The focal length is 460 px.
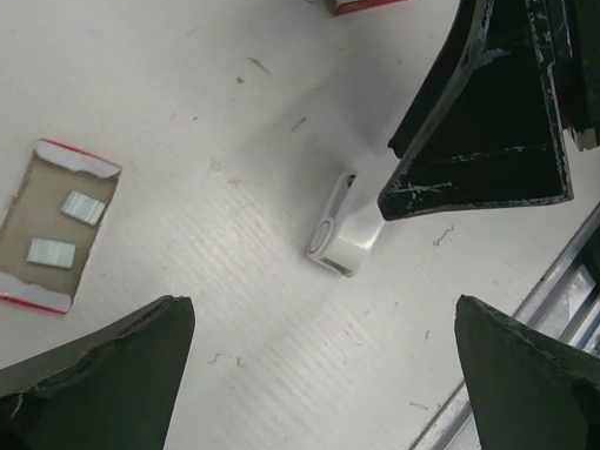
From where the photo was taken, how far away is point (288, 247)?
265mm

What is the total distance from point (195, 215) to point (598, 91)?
19.1 cm

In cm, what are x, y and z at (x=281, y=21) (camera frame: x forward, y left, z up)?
(28.6, 1.1, 12.3)

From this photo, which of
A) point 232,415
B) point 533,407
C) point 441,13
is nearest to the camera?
point 533,407

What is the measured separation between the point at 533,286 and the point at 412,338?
11.0 centimetres

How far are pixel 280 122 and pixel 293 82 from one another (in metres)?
0.028

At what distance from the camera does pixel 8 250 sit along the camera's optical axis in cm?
21.0

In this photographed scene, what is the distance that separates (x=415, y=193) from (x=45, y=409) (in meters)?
0.165

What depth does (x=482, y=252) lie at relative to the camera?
1.024ft

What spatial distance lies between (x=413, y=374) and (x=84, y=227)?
8.02 inches

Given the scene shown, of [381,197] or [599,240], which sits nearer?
[381,197]

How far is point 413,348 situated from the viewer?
0.925ft

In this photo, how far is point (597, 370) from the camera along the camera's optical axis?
0.082 meters

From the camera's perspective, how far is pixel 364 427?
263 mm

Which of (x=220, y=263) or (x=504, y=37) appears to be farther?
(x=220, y=263)

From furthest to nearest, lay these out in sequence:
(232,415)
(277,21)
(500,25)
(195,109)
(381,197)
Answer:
(277,21) > (195,109) > (232,415) > (381,197) > (500,25)

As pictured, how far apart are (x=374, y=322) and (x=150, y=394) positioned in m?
0.181

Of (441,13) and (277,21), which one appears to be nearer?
(277,21)

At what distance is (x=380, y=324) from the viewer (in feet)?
0.908

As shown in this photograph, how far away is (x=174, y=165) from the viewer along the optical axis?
9.84 inches

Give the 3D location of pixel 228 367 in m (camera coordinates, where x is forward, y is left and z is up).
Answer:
(0.242, 0.038, -0.076)

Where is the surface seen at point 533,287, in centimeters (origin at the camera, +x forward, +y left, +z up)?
(32.6, -17.0, -4.5)

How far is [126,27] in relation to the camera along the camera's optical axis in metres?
0.253
